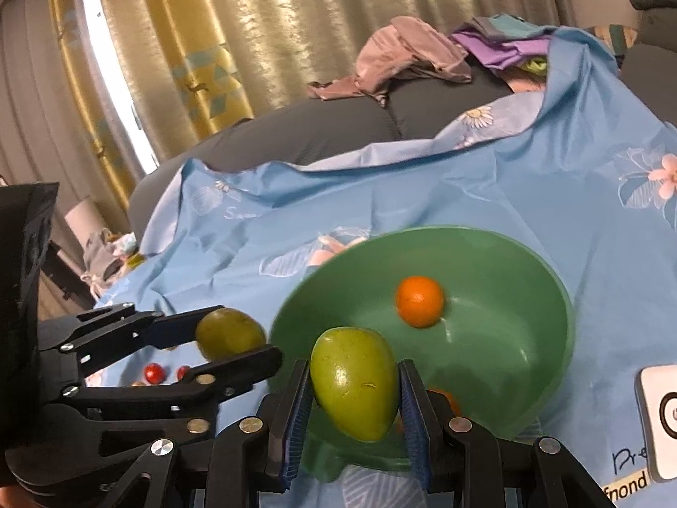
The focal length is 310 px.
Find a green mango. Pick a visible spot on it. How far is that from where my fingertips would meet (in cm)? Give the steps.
Where the fingertips would meet: at (357, 373), depth: about 12.9 cm
Green mango: at (355, 379), depth: about 10.0 cm
Ahead = object depth - fingertip depth = 10.0 - 12.9 = -2.9 cm
Right of the fingertips: about -0.1 cm
Down from the fingertips: about -0.6 cm
Straight-line distance = sqrt(ahead^2 + right^2 + down^2) = sqrt((-2.9)^2 + (-0.1)^2 + (-0.6)^2) = 3.0 cm
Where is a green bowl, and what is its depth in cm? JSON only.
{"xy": [500, 346], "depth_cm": 22.7}
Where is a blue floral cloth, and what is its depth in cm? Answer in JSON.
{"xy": [597, 185], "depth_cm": 36.9}
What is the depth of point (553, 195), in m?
0.388
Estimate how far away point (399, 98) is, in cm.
55.1
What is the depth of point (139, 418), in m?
0.087
